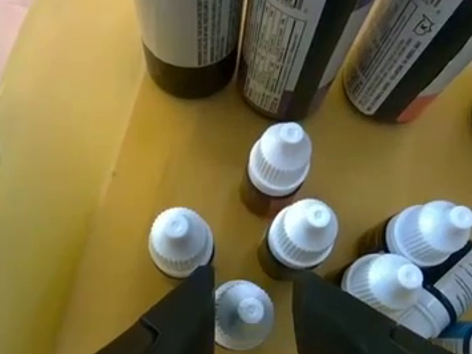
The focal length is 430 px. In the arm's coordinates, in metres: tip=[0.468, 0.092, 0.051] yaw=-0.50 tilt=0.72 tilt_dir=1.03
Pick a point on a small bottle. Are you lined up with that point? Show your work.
Small bottle: at (279, 156)
Spot straight below the gripper: (250, 312)
Gap right in the picture ≈ 0.005 m
Gap up in the picture ≈ 0.035 m
Picture right, in the arm's axes = (cos(yaw), sin(yaw)) = (cos(-0.50), sin(-0.50)) = (0.878, -0.479)
Picture up, in the arm's axes = (-sin(yaw), cos(yaw)) = (0.479, 0.878)
Move = gap right * picture right + gap up * picture up = 0.005 * (0.878, -0.479) + 0.035 * (0.479, 0.878) = (0.021, 0.028) m
Target = tip + move = (0.468, 0.092) + (0.021, 0.028) = (0.489, 0.120) m
Distance to move = sqrt(0.021^2 + 0.028^2) = 0.035 m
Lined up (within 0.02 m)? 0.035 >= 0.02, so no
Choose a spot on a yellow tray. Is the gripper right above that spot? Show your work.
Yellow tray: at (103, 152)
Spot straight below the gripper: (250, 312)
Gap right in the picture ≈ -0.052 m
Gap up in the picture ≈ 0.056 m
Picture right, in the arm's axes = (cos(yaw), sin(yaw)) = (cos(-0.50), sin(-0.50)) = (0.878, -0.479)
Picture up, in the arm's axes = (-sin(yaw), cos(yaw)) = (0.479, 0.878)
Move = gap right * picture right + gap up * picture up = -0.052 * (0.878, -0.479) + 0.056 * (0.479, 0.878) = (-0.019, 0.074) m
Target = tip + move = (0.468, 0.092) + (-0.019, 0.074) = (0.449, 0.166) m
Distance to move = sqrt((-0.019)^2 + 0.074^2) = 0.076 m
Lined up (within 0.02 m)? 0.076 >= 0.02, so no
